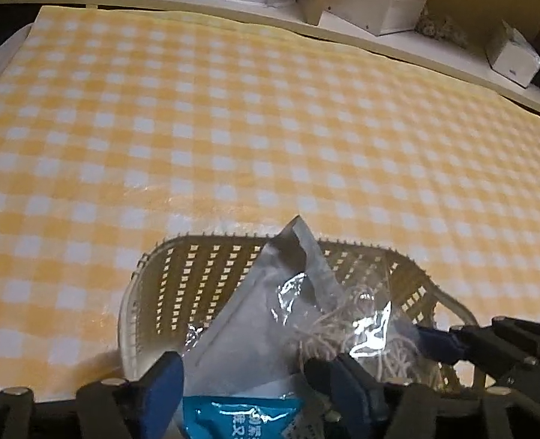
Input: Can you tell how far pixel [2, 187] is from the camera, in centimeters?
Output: 32.0 cm
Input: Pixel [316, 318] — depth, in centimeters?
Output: 24.2 cm
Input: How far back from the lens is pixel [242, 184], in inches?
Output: 16.2 in
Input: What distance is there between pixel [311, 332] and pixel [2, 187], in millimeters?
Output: 270 mm
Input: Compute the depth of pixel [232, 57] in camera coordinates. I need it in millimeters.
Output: 560 mm
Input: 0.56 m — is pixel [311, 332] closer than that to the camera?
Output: yep
